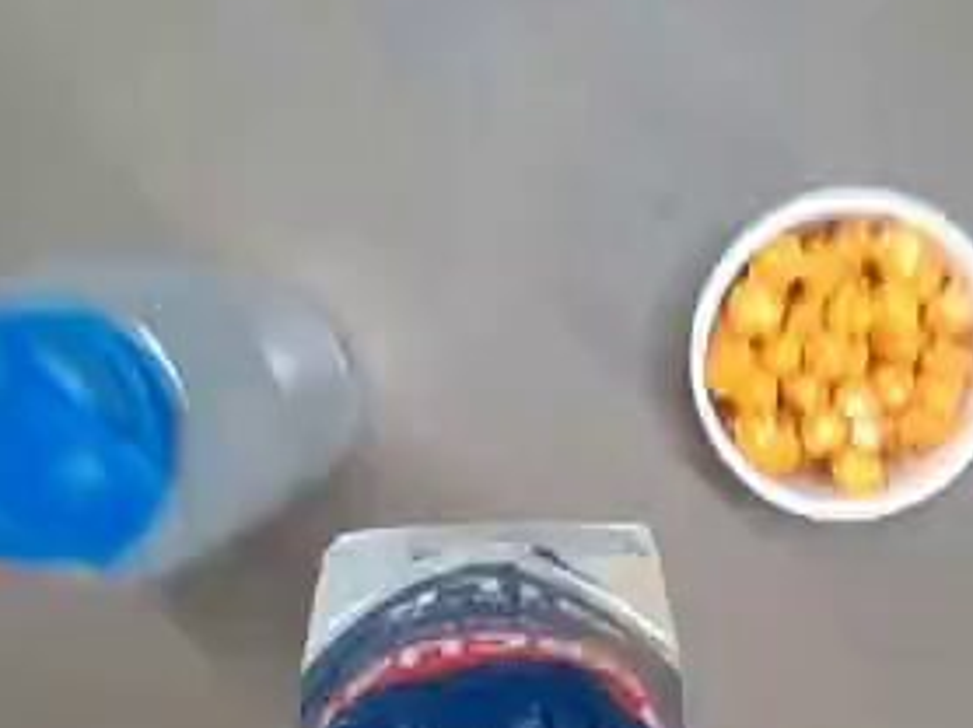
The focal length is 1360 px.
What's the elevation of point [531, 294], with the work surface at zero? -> 0.0 centimeters
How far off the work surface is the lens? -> 56.0 centimeters
